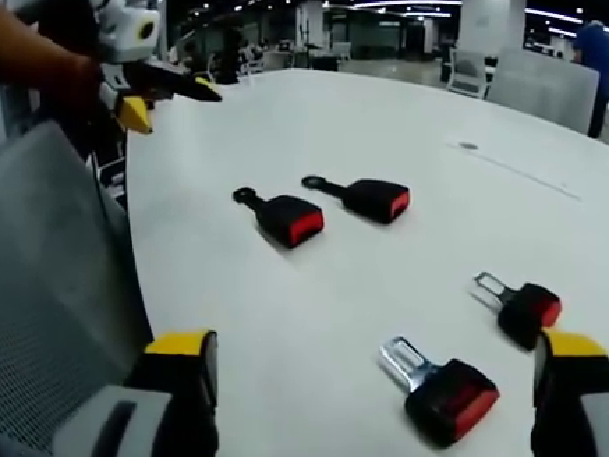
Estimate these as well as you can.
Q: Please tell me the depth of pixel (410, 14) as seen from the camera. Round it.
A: About 490 centimetres from the camera.
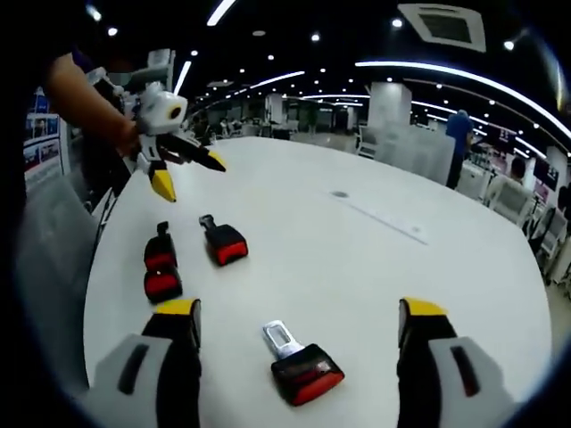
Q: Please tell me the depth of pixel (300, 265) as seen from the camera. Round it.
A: About 26 centimetres from the camera.
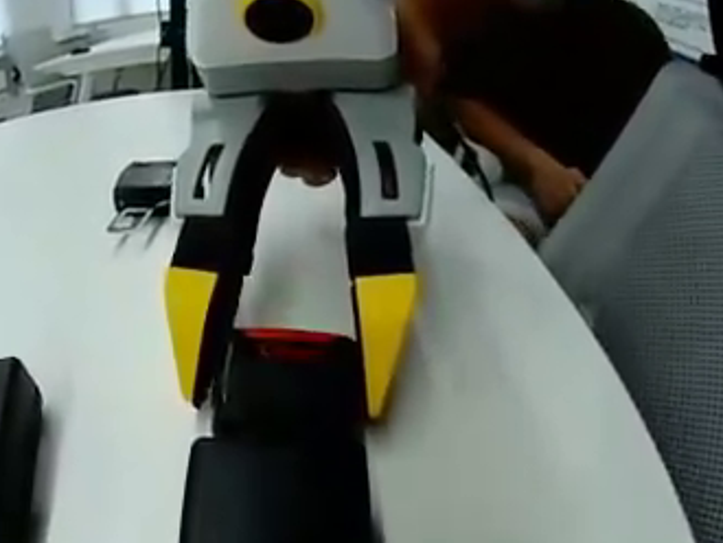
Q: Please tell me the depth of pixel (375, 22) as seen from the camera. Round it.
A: About 15 centimetres from the camera.
